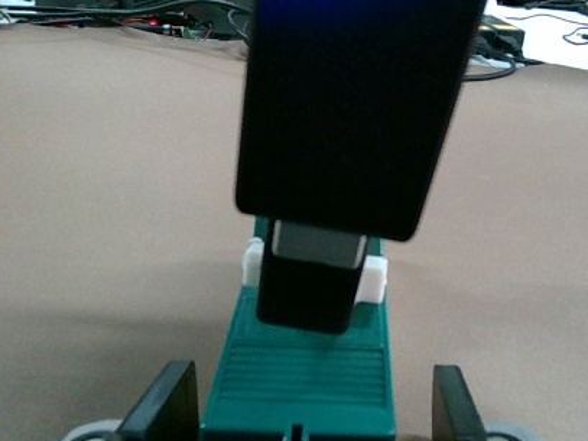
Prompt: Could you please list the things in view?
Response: Black flat object, smaller black piece, green ridged part, white pieces, gripper fingers, brownish surface, cables, electronics.

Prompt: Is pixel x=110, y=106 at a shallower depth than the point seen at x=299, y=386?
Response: No

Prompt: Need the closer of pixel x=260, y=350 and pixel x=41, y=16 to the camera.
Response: Pixel x=260, y=350

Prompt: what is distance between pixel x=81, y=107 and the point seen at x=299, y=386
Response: 323 mm

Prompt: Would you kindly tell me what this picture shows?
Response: It shows a close view of a black, flat object and a green ridged part over a brownish surface, with dark gripper fingers at the bottom and cables in the background.

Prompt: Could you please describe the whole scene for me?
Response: A black, flat, rounded-cornered object sits above a smaller black piece with a grey band, in front of a green ridged part with white pieces at its sides. Behind them is a plain brownish surface, with cables and some electronics along the top edge. Two dark gripper fingers show at the bottom of the view.

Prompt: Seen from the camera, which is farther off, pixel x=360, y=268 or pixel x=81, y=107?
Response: Pixel x=81, y=107

